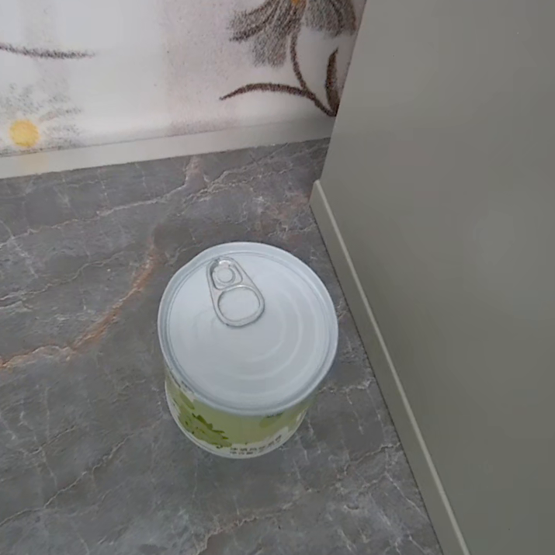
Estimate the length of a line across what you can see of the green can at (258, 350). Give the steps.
Physical span ≈ 7.1 cm
Edge pixels: (161, 350), (336, 350)
Apparent span = 336 - 161 = 175 px
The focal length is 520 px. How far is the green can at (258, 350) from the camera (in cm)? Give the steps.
Distance from the camera = focal length · physical span / apparent span = 520 · 7.1 / 175 = 21.1 cm
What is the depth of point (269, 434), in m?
0.23
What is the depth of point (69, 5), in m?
0.30
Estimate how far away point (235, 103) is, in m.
0.37
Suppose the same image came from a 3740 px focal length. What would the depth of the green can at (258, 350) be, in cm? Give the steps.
Distance from the camera = focal length · physical span / apparent span = 3740 · 7.1 / 175 = 151.7 cm
